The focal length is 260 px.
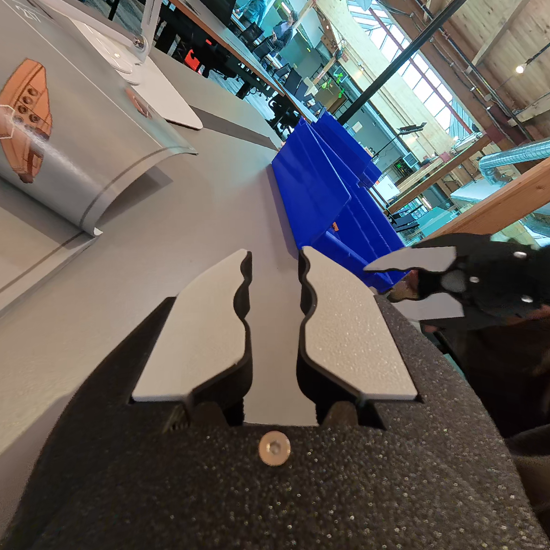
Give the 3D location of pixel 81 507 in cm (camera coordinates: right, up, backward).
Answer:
(-3.2, -3.8, -4.3)

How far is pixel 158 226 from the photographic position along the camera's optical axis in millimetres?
204

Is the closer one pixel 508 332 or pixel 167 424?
pixel 167 424

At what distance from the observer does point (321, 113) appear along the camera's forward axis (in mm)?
991

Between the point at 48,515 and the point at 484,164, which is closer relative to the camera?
the point at 48,515

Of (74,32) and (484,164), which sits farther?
(484,164)

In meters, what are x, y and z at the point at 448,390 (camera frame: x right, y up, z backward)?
(0.042, -0.028, -0.064)

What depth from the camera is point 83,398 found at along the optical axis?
0.063m

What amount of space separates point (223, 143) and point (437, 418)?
1.452ft

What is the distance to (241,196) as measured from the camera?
34.6 centimetres

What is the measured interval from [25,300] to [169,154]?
4.17 inches

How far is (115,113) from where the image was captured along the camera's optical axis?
0.143m

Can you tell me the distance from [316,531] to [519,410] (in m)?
0.433

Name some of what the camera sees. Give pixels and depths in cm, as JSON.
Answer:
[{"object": "curled instruction booklet", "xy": [66, 148], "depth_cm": 12.0}]

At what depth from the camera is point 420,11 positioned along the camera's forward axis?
4.589 meters

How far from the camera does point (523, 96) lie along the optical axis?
161.42 inches

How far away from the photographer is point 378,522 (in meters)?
0.042

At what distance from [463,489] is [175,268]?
186mm
